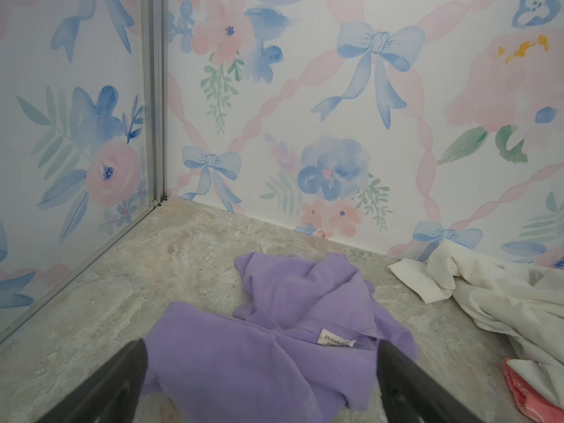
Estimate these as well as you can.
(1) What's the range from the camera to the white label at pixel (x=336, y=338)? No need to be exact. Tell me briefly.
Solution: 11in.
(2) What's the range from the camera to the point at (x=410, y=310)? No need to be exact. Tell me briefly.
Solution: 18in.
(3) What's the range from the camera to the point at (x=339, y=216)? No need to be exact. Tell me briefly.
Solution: 23in.
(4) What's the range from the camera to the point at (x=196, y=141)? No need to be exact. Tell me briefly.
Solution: 21in.
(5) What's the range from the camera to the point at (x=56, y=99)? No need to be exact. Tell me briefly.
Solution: 11in.
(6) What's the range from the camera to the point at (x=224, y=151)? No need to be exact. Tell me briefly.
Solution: 21in.
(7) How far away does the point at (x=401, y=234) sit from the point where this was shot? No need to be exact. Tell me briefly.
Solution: Roughly 23in.
